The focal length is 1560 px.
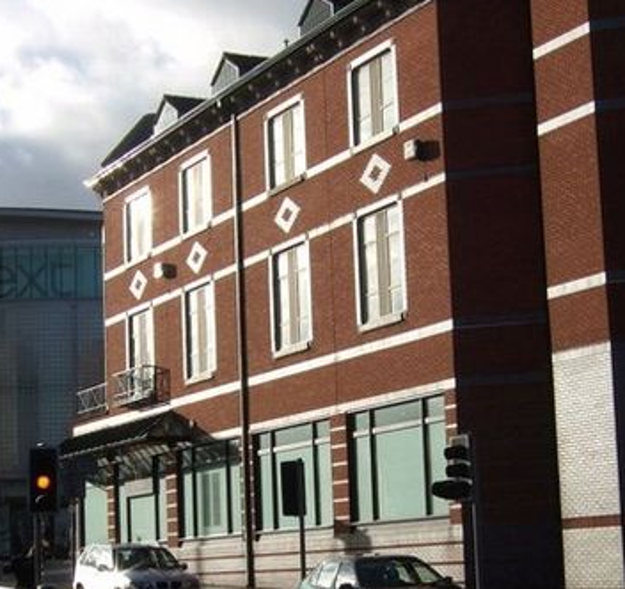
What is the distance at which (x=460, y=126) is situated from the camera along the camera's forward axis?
31.2 metres

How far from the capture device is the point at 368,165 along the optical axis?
33811 millimetres

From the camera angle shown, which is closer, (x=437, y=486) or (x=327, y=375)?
(x=437, y=486)

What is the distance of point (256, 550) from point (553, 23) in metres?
14.9

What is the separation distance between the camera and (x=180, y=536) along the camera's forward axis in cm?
4139

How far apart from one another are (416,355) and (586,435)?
4607mm

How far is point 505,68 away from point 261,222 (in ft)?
29.5

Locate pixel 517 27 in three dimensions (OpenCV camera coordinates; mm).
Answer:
(4051, -5292, 31287)

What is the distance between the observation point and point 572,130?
29105 mm

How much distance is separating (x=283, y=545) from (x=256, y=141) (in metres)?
9.97

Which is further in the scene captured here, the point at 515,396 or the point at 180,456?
the point at 180,456

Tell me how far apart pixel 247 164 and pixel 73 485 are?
57.0 feet

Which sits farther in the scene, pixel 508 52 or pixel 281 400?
pixel 281 400

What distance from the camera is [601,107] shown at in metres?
28.7

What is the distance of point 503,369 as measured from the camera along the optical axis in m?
30.3

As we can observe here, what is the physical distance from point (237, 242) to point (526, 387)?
1092 cm

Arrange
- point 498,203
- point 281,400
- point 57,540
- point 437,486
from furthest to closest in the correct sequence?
point 57,540
point 281,400
point 498,203
point 437,486

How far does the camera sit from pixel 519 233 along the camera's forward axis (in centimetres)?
3059

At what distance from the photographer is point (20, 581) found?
22.3 metres

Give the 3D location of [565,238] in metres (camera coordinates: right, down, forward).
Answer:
(4.65, -1.03, 29.10)

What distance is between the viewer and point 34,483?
22.1m

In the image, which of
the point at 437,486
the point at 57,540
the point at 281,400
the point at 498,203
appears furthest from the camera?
the point at 57,540

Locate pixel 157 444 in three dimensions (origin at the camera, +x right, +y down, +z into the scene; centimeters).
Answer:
(-418, 404, 4173)
